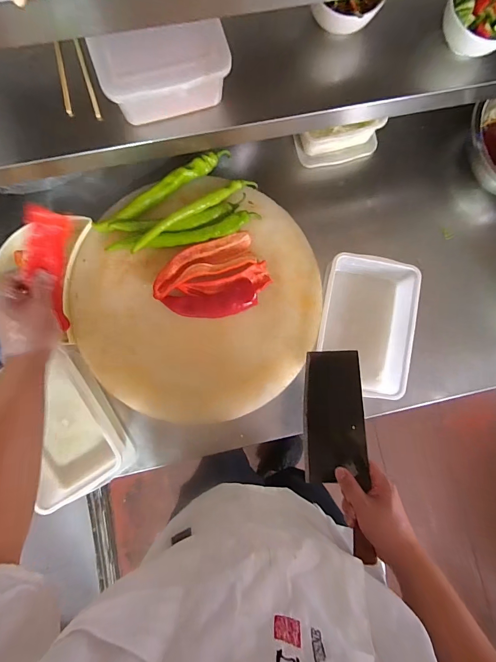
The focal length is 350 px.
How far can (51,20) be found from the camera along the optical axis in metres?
0.52

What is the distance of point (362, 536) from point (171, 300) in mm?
500

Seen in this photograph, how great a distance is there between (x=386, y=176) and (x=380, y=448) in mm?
1331

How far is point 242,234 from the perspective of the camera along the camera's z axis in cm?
66.4

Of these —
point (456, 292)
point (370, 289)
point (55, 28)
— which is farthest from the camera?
point (456, 292)

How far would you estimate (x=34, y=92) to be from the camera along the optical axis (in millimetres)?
539

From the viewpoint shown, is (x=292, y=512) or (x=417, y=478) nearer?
(x=292, y=512)

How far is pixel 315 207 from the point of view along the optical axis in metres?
0.81

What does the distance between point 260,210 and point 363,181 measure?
0.865 ft

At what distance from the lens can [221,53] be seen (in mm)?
454

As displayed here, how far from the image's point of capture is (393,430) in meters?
1.72

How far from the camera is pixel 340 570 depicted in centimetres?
36.9

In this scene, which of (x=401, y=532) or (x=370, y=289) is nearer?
(x=401, y=532)

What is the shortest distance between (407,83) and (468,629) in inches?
32.10

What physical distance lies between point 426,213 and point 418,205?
0.03 m

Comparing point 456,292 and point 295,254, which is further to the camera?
point 456,292

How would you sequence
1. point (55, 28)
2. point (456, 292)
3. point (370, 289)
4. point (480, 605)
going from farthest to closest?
point (480, 605) → point (456, 292) → point (370, 289) → point (55, 28)

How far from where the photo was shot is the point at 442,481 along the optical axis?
1.62m

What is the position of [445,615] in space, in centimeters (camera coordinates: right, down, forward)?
(24.0, 34.4, 42.1)

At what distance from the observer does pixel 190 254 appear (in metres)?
0.65

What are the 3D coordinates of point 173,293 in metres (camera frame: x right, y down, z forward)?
(-0.140, -0.071, 0.653)

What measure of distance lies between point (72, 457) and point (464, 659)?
0.67 meters

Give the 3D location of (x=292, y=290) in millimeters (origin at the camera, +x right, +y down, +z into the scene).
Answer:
(86, -78, 667)
